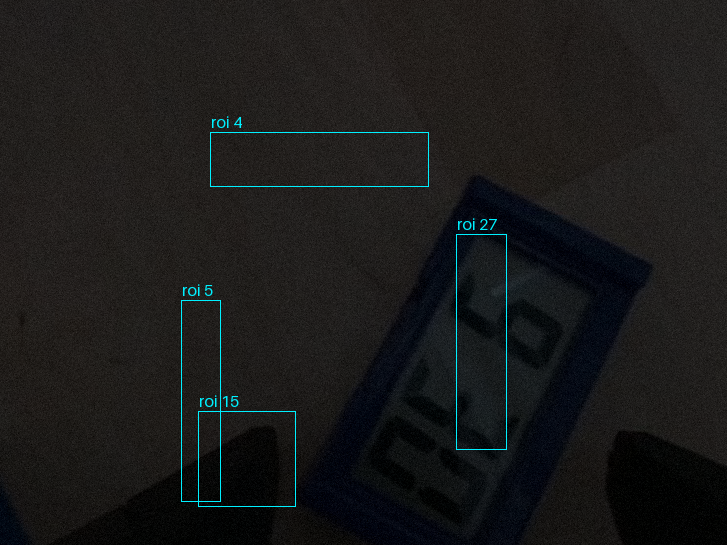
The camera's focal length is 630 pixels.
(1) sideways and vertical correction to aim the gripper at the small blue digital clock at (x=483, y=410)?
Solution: 0.007 m to the right, 0.009 m up
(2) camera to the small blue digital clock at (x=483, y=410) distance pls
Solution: around 0.104 m
